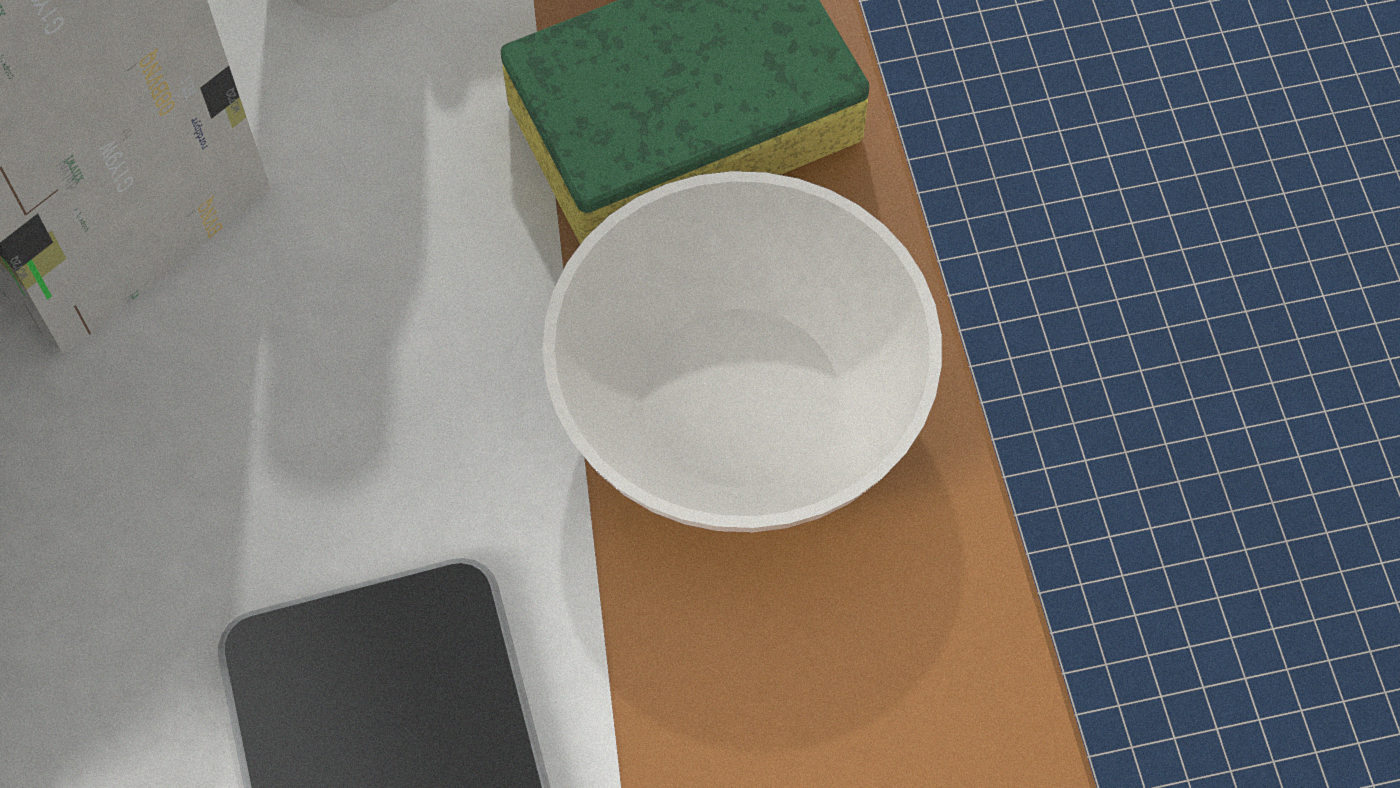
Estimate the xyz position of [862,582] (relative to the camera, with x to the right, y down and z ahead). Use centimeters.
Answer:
(4.1, 4.8, 57.1)

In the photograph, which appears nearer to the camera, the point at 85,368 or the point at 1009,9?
the point at 85,368

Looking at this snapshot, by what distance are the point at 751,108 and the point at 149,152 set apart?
15.6 cm

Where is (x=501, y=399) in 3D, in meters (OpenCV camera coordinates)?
(-0.052, 0.001, 0.593)

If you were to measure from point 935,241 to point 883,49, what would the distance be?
0.500ft

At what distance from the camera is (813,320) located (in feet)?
1.96

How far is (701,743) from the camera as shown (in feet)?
1.81

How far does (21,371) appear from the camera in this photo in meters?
0.60

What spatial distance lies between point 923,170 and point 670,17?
0.90 m

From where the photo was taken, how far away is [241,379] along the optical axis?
0.60 meters

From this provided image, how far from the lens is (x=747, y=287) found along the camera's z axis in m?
0.60

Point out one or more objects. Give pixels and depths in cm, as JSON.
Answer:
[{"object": "bowl", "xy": [742, 351], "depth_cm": 59.5}]

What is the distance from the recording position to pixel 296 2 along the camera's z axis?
0.65m

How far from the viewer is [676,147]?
0.59m

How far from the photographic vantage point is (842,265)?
1.932 ft

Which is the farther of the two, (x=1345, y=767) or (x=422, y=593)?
(x=1345, y=767)

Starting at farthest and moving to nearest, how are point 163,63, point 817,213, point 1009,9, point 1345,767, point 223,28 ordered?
point 1009,9, point 1345,767, point 223,28, point 817,213, point 163,63

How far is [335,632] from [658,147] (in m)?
0.15
